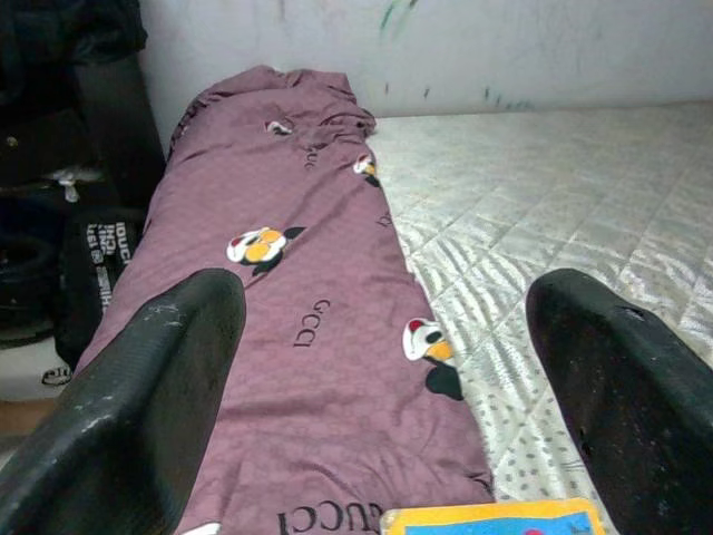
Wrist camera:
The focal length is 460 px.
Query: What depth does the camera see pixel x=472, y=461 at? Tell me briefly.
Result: 413 millimeters.
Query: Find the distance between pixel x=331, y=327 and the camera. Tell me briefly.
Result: Approximately 561 millimeters.
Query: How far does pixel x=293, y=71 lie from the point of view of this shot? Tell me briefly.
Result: 1216 millimeters from the camera.
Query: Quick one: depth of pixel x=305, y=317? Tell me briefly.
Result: The camera is 576 millimeters from pixel x=305, y=317.
